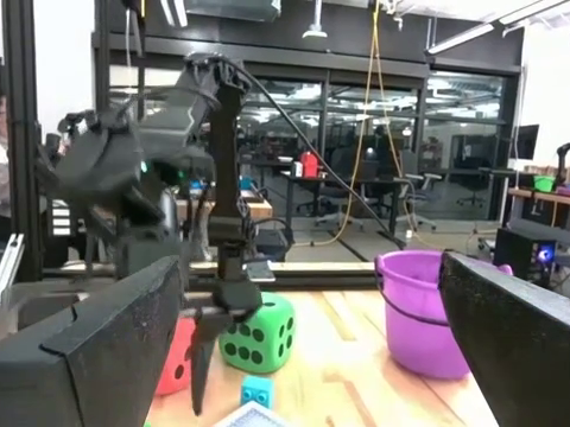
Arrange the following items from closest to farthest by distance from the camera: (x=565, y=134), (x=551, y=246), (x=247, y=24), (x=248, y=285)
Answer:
(x=248, y=285) < (x=551, y=246) < (x=565, y=134) < (x=247, y=24)

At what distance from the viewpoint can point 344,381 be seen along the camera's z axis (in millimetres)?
473

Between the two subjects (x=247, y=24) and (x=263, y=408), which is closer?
(x=263, y=408)

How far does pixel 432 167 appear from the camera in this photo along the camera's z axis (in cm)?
502.9

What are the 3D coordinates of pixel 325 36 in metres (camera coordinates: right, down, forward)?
(0.481, -2.087, 4.521)

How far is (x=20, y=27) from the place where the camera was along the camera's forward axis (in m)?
0.62

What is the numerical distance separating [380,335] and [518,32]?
5589 millimetres

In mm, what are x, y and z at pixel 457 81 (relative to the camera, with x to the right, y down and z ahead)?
(2202, -1689, 4914)

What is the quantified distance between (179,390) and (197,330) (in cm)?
16.2

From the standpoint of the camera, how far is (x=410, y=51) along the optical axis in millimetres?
4747

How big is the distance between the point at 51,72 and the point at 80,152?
3746mm

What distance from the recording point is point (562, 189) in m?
3.04

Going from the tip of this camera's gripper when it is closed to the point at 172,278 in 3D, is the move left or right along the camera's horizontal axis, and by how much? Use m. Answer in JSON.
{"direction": "left", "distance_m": 0.038}

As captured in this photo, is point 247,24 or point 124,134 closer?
point 124,134

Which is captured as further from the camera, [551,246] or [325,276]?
[551,246]

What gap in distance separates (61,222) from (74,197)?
1.57 m

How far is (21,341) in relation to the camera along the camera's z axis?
0.06m

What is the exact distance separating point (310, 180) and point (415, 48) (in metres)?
2.36

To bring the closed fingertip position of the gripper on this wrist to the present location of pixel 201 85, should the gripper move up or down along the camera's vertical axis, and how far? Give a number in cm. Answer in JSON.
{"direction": "up", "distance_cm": 17.7}

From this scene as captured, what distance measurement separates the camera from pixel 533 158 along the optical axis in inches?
142.15

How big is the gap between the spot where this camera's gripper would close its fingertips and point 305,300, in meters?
0.62

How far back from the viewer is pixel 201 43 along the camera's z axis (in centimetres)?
429.2

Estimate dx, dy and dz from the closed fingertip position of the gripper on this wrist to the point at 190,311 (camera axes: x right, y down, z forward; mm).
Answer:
(-89, 65, 216)

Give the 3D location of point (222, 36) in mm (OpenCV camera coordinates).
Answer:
(-704, -2003, 4329)

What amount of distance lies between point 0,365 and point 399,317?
1.591ft

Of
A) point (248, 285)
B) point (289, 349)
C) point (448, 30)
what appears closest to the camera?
point (248, 285)

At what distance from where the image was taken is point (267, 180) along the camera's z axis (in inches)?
178.11
